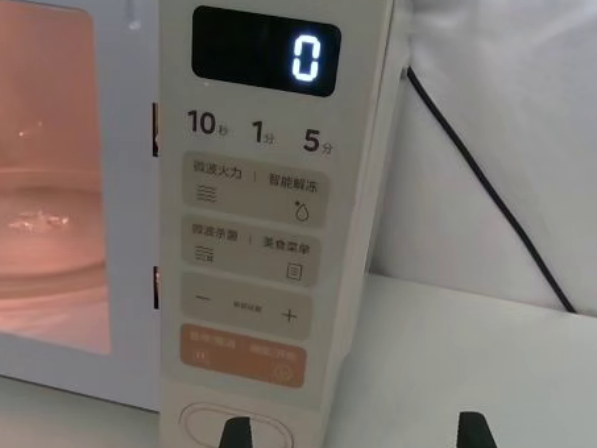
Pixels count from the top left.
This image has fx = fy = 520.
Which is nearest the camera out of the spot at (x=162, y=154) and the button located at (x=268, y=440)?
the spot at (x=162, y=154)
